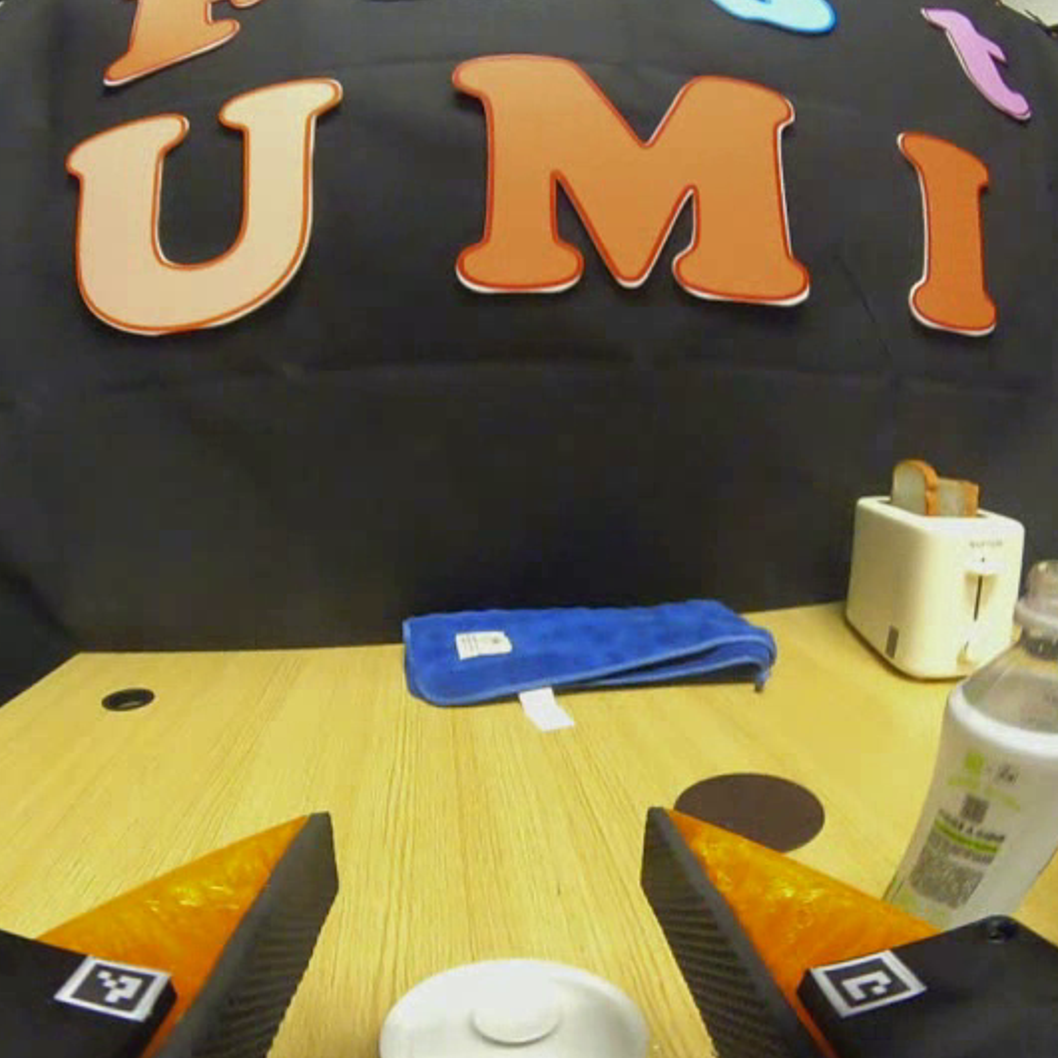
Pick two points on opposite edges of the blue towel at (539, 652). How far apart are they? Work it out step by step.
Real size ≈ 34.5 cm
Opposite edges: (405, 661), (771, 639)
Size in the image = √((771 - 405)² + (661 - 639)²) = 367 px
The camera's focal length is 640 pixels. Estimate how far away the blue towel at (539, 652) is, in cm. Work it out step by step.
Distance from the camera = focal length · real size / size in the image = 640 · 34.5 / 367 = 60.2 cm
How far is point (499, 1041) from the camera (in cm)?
13.9
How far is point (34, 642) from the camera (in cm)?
65.7
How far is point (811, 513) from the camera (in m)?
0.642
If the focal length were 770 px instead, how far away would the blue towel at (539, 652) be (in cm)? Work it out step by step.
Distance from the camera = focal length · real size / size in the image = 770 · 34.5 / 367 = 72.4 cm
